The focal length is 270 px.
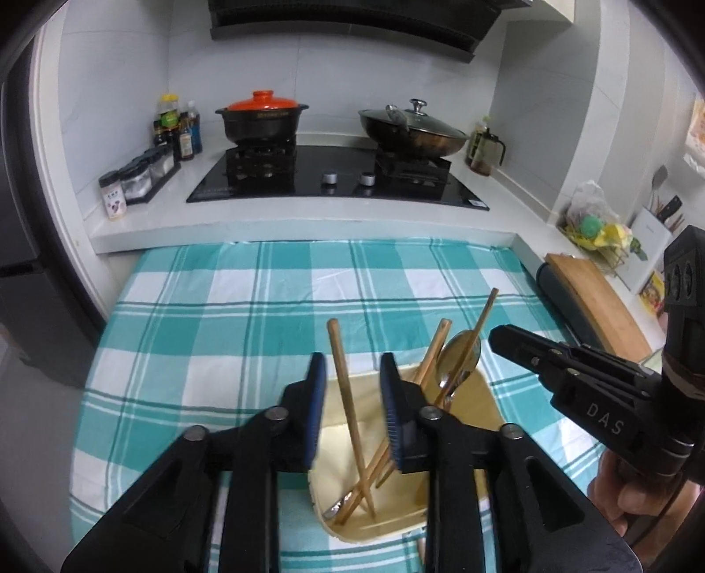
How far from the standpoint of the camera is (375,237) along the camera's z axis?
53.5 centimetres

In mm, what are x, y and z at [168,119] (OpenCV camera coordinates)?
(-568, -537, 578)

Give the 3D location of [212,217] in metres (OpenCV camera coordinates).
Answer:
(-0.266, -0.145, 0.466)

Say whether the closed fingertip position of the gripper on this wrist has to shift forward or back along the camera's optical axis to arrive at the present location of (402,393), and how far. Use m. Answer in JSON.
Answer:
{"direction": "back", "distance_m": 0.034}

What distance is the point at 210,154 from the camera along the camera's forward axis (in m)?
0.745

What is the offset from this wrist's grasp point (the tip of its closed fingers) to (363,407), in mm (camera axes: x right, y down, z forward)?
(13, 77, 118)

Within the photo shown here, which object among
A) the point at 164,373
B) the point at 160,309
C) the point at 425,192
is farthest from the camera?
the point at 425,192

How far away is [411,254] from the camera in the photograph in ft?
1.720

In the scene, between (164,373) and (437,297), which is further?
(437,297)

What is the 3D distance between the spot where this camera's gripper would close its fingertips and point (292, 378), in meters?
0.216

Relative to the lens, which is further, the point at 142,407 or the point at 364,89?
the point at 364,89

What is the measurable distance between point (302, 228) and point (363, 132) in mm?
624

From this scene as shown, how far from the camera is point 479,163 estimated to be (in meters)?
0.888

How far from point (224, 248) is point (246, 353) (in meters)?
0.235

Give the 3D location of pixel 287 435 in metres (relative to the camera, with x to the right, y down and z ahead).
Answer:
(-0.020, 0.046, 0.077)

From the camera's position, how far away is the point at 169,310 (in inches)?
14.26

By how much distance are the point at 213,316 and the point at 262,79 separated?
823 mm

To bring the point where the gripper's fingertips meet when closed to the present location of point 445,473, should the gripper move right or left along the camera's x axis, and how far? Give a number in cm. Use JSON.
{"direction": "right", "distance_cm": 2.5}

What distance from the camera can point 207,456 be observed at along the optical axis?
0.063 m

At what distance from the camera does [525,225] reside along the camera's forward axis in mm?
618

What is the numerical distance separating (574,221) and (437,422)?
0.858 metres

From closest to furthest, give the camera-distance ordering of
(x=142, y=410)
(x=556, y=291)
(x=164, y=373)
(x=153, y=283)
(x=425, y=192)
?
(x=142, y=410) < (x=164, y=373) < (x=153, y=283) < (x=556, y=291) < (x=425, y=192)

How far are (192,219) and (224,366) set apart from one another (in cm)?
30.9

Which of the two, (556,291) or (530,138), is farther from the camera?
(530,138)

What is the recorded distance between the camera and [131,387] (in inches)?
10.33

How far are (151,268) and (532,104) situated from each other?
1.175 meters

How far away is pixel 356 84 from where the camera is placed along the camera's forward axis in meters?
0.747
